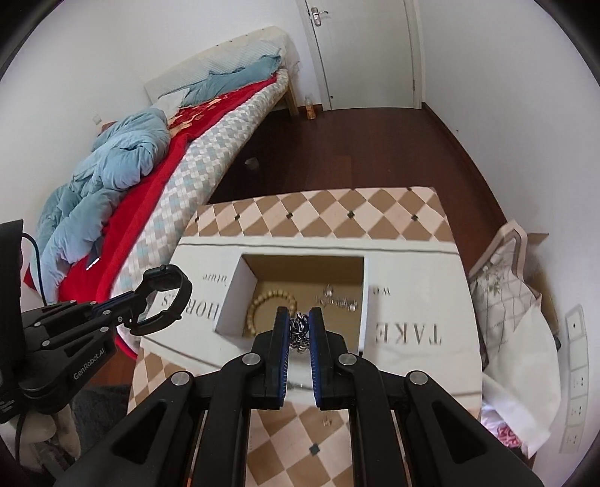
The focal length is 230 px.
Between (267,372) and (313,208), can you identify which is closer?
(267,372)

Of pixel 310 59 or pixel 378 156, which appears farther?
pixel 310 59

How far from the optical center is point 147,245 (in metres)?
0.495

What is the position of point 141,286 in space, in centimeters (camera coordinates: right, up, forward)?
(-14.2, -2.8, 17.3)

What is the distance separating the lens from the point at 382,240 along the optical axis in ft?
1.213

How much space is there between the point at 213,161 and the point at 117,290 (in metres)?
0.529

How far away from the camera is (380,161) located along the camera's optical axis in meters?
1.220

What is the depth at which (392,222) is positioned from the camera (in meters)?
0.386

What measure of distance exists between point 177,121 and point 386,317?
5.557 feet

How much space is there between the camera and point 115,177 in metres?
0.590

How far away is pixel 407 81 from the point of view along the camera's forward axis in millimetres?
1424

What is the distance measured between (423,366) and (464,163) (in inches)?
54.08

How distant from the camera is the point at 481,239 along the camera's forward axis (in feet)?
2.584

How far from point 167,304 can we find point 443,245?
1.682 feet

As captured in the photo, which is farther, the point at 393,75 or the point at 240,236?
the point at 393,75

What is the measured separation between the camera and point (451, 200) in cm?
94.3

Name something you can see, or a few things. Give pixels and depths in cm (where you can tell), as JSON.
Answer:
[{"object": "open white cardboard box", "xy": [231, 300], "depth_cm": 29.7}, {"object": "red blanket", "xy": [150, 202], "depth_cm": 56.4}, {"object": "silver chain bracelet", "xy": [298, 332]}, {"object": "wooden bead bracelet", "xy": [268, 304]}]

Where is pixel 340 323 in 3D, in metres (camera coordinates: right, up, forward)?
(0.058, -0.095, 0.304)
